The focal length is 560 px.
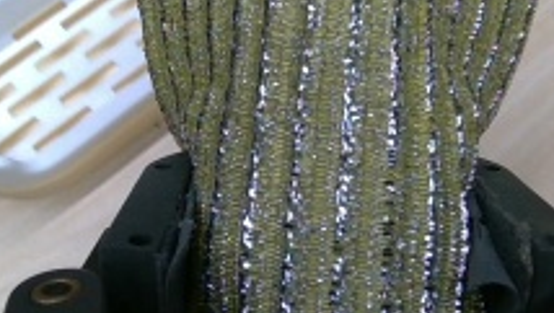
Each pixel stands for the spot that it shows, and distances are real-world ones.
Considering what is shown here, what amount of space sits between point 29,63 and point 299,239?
6.13 inches

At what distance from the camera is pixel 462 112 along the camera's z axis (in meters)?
0.080

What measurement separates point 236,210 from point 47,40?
0.150 meters

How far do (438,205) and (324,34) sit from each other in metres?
0.028

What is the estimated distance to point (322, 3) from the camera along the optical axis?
0.248ft

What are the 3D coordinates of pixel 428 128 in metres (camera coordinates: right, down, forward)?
(0.021, -0.004, 0.077)

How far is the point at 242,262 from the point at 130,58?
0.440 ft

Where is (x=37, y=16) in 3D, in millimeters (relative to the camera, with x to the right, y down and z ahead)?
(-86, -50, 202)

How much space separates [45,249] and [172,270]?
0.126 meters

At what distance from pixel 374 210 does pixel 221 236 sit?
0.85 inches

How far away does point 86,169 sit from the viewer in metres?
0.188

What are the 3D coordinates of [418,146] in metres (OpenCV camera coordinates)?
(0.019, -0.001, 0.076)

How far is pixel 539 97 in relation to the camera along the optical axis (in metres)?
0.183

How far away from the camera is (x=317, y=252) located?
7.5 cm

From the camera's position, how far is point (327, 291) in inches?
2.89

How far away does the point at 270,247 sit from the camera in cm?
7.6

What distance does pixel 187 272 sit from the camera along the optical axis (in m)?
0.080

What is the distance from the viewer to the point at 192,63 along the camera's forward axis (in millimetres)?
85
